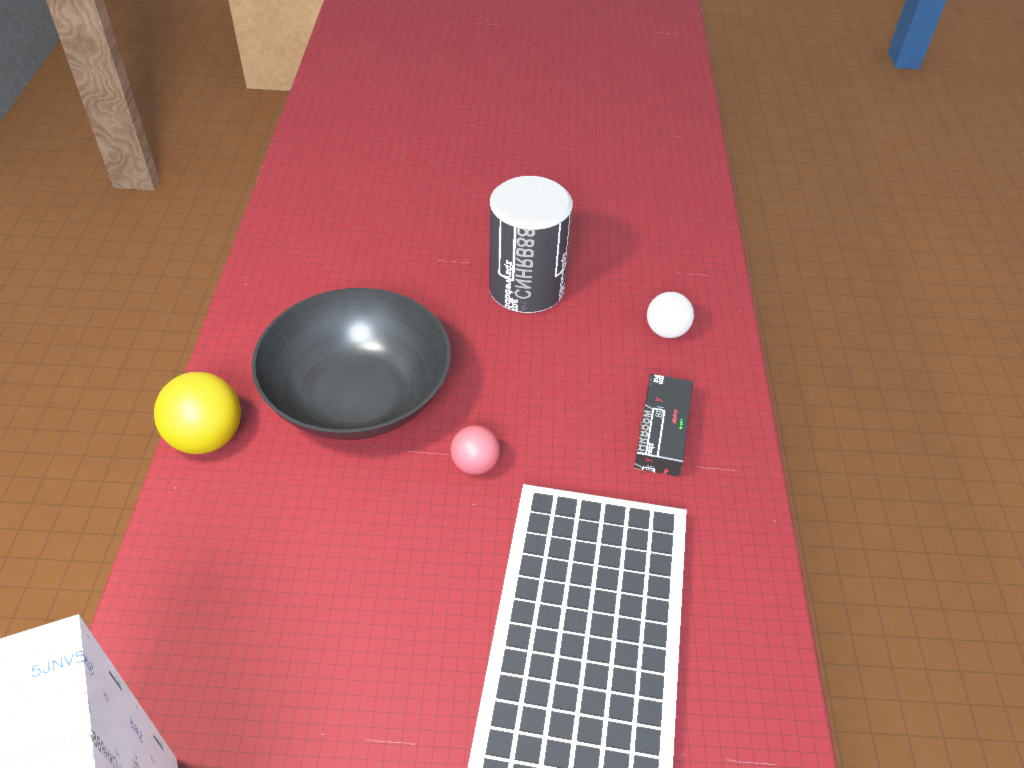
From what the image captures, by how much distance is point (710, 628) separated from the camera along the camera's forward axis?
681 millimetres

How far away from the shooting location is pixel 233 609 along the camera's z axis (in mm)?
680

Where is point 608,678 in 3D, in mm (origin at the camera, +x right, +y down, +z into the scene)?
(66, 202, 639)

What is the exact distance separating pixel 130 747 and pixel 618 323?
1.824ft

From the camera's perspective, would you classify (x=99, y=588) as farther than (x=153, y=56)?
No

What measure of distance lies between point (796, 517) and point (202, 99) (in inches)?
65.27

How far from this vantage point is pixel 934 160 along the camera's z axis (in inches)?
84.37

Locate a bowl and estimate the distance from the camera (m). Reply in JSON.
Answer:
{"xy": [351, 362], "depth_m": 0.837}

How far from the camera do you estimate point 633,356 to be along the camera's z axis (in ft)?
2.813

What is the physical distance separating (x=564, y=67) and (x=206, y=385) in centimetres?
67.8

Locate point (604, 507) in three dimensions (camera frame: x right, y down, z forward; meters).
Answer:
(0.072, 0.097, 0.731)

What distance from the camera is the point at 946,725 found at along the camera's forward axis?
4.174 feet

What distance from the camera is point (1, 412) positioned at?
1.582 metres

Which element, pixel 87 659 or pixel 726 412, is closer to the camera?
pixel 87 659

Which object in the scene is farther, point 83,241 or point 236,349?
point 83,241

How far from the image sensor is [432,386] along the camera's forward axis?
31.06 inches

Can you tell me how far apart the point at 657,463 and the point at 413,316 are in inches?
9.81

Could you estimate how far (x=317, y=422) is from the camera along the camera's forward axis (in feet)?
2.579
